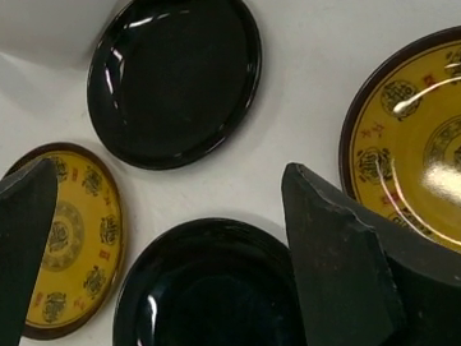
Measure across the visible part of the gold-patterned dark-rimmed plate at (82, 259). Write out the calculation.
Physical size ≈ 14.2 cm
Opposite edges: (60, 143), (79, 325)
Size in pixels = √((79 − 60)² + (325 − 143)²) = 183 px
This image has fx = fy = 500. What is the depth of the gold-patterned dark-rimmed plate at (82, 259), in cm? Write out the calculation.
Distance from the camera = focal length × physical size ÷ size in pixels = 500 × 14.2 ÷ 183 = 38.8 cm
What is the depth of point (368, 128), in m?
0.301
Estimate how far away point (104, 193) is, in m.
0.391
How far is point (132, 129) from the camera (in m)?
0.385
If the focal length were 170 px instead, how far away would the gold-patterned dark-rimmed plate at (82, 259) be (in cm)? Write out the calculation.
Distance from the camera = focal length × physical size ÷ size in pixels = 170 × 14.2 ÷ 183 = 13.2 cm
